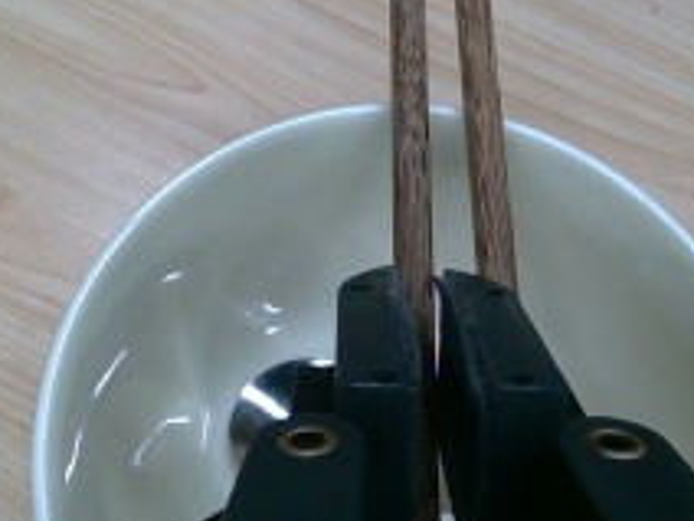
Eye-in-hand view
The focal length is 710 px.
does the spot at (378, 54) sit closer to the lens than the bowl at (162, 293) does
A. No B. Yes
A

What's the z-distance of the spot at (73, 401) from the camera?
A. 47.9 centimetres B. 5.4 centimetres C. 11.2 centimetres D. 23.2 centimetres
C

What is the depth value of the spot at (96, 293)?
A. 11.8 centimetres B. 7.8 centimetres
A

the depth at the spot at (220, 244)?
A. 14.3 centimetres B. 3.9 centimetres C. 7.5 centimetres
A

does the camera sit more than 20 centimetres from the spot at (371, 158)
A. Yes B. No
B

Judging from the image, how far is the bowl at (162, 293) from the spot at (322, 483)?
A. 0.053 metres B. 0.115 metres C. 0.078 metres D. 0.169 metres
C

